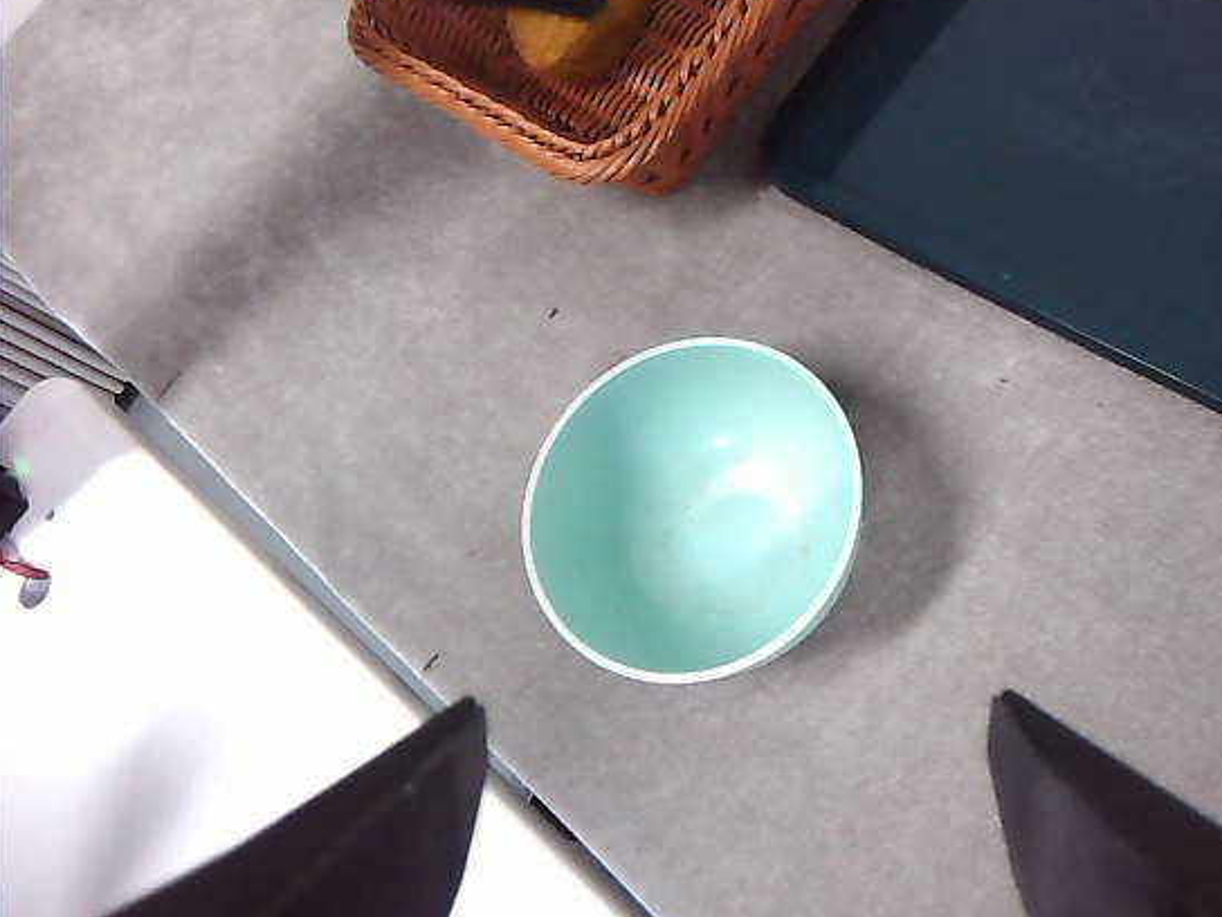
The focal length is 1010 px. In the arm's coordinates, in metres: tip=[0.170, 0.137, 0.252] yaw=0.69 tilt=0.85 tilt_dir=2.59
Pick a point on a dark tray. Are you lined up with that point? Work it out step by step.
Dark tray: pixel (1122, 165)
Where the gripper would land if lowered vertically: (980, 857)
Gap right in the image ~ 0.076 m
Gap up in the image ~ 0.241 m
Image right, in the arm's axes = (cos(yaw), sin(yaw)) = (cos(0.69), sin(0.69)) = (0.771, 0.637)
Image up, in the arm's axes = (-sin(yaw), cos(yaw)) = (-0.637, 0.771)
Move = gap right * image right + gap up * image up = 0.076 * (0.771, 0.637) + 0.241 * (-0.637, 0.771) = (-0.095, 0.234) m
Goal = tip + move = (0.170, 0.137) + (-0.095, 0.234) = (0.075, 0.371) m
Distance to move = sqrt((-0.095)**2 + 0.234**2) = 0.253 m
Lined up (within 0.02 m)? 0.253 >= 0.02, so no
